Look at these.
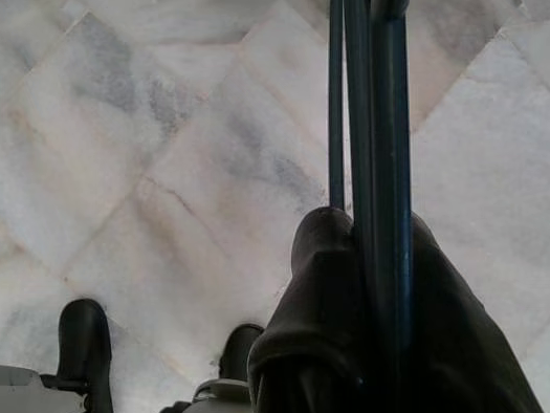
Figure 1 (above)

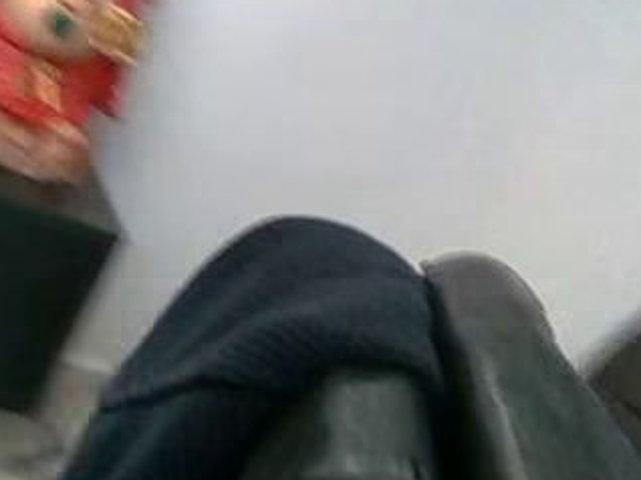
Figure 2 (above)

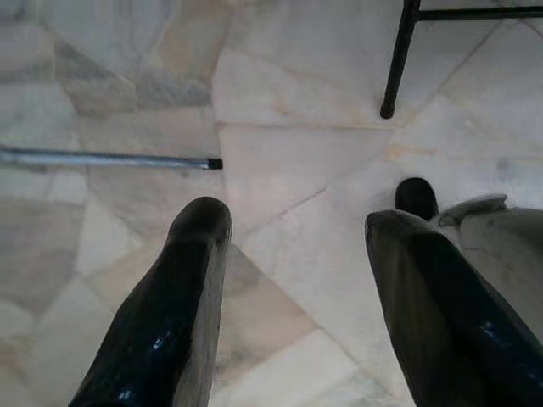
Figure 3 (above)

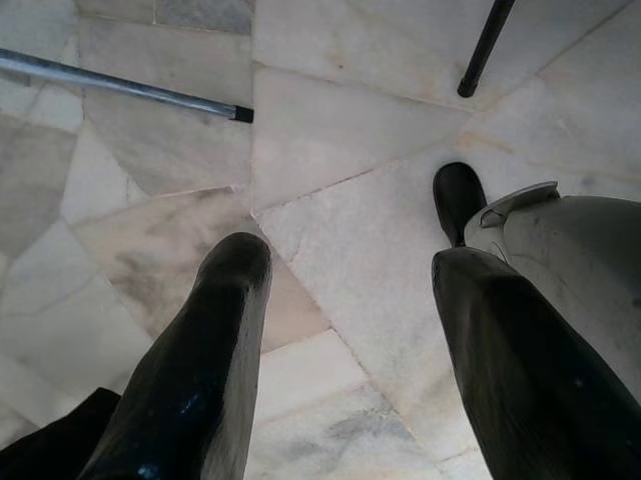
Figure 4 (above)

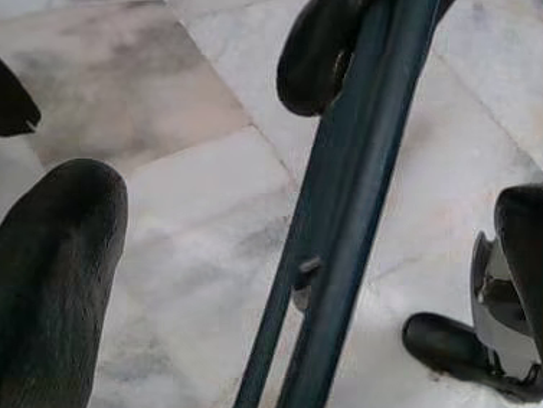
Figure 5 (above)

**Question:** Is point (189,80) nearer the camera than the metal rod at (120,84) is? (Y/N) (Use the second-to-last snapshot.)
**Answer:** N.

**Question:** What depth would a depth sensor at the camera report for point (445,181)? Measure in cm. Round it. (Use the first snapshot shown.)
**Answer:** Depth: 62 cm.

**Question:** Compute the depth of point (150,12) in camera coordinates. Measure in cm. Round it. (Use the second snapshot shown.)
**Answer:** I'd estimate 136 cm.

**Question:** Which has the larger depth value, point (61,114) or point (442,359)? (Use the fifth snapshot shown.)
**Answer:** The more distant is point (61,114).

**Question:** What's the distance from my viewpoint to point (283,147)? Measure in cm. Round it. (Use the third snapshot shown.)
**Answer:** Approximately 66 cm.

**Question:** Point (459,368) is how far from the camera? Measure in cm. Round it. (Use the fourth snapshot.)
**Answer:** About 9 cm from the camera.

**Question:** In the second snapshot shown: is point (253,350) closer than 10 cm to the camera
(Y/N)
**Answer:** Y.

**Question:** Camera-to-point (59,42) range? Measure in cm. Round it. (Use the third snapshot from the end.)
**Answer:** It's 78 cm away.

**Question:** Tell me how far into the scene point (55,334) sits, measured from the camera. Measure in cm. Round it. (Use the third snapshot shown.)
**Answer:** Estimated at 83 cm.

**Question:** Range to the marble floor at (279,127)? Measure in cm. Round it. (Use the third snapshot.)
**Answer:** Roughly 66 cm.

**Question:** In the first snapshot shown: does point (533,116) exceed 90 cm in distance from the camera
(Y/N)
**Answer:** N.

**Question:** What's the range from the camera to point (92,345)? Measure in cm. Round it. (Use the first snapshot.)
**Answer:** The depth is 60 cm.

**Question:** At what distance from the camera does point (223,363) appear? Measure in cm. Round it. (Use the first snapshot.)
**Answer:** Approximately 59 cm.

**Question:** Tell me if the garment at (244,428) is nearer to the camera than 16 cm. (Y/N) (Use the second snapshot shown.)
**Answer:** Y.

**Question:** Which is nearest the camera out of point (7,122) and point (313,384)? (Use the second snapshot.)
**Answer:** Point (313,384) sits closer.

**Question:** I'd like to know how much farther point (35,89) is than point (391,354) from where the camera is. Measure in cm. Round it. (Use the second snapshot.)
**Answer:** Approximately 110 cm.

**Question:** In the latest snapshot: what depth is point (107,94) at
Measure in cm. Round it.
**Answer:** Roughly 90 cm.

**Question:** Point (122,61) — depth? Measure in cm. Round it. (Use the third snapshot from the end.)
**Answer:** It's roughly 73 cm from the lens.

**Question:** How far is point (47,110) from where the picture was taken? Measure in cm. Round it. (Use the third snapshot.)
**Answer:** 79 cm, roughly.

